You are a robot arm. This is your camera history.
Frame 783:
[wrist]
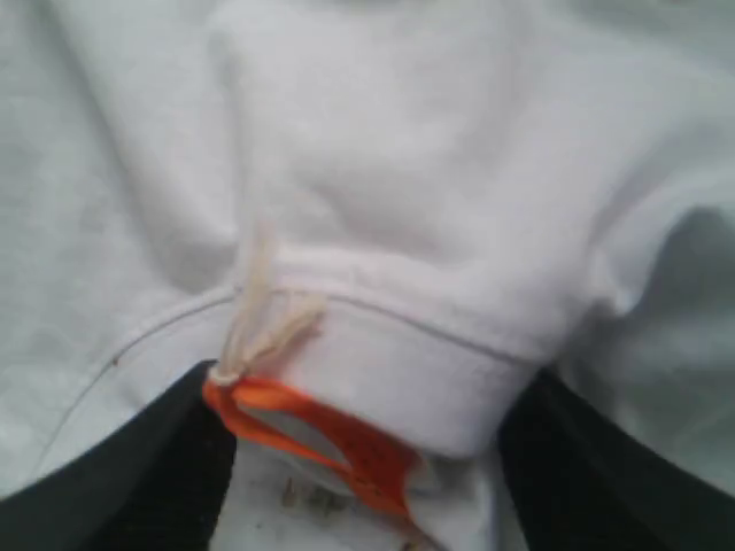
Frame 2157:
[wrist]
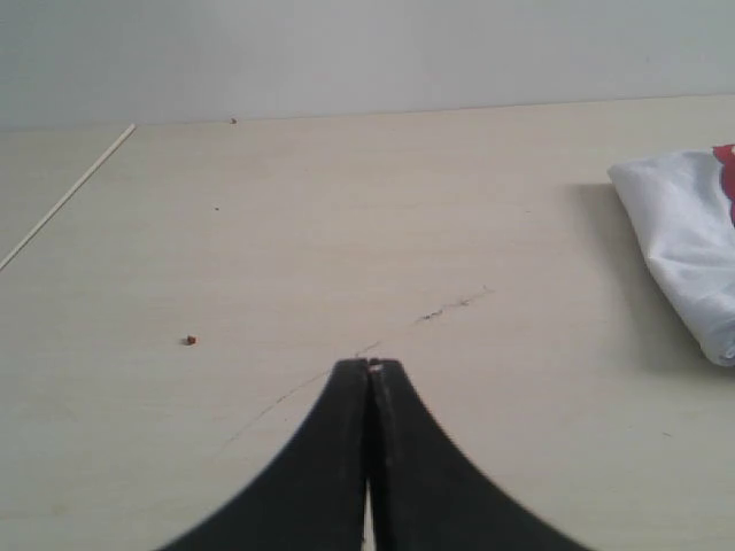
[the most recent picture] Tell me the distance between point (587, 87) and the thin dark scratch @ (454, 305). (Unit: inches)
15.7 inches

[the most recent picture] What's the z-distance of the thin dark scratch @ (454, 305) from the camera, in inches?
15.3 inches

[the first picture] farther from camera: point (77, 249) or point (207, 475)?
Point (77, 249)

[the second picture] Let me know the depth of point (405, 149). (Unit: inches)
23.4 inches

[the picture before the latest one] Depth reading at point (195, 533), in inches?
3.8 inches

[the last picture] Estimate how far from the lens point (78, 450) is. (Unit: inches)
12.5 inches

